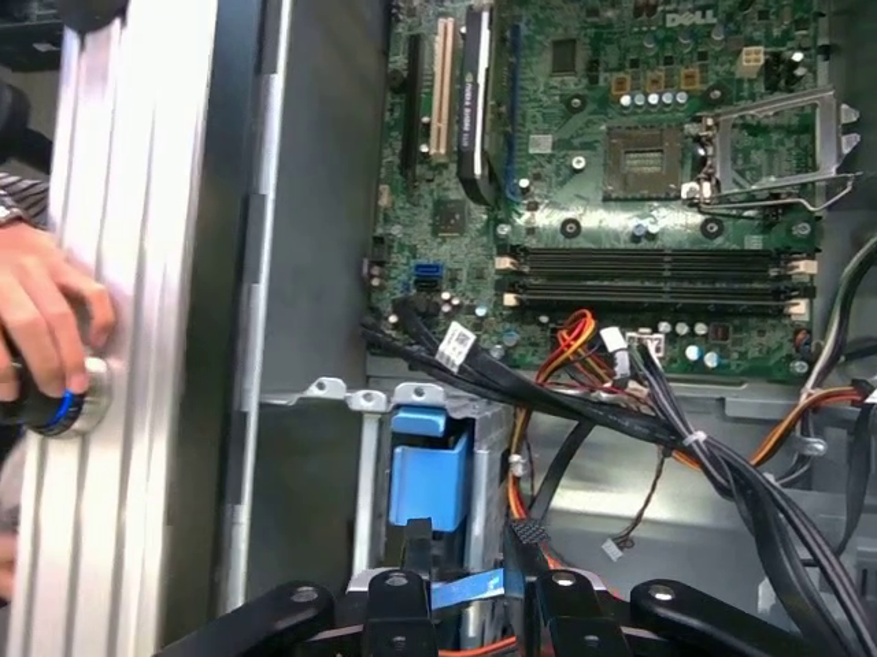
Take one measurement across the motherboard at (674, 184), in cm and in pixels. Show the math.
Real size ≈ 24.9 cm
Endpoints: (381, 169), (843, 194)
Size in the image = √((843 − 381)² + (194 − 169)²) = 463 px
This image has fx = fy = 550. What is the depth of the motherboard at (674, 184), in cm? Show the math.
Distance = focal length × real size ÷ size in the image = 550 × 24.9 ÷ 463 = 29.6 cm
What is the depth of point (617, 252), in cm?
29.8
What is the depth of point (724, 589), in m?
0.29
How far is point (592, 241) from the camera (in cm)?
30.8
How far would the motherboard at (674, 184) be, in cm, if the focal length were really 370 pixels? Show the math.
Distance = focal length × real size ÷ size in the image = 370 × 24.9 ÷ 463 = 19.9 cm
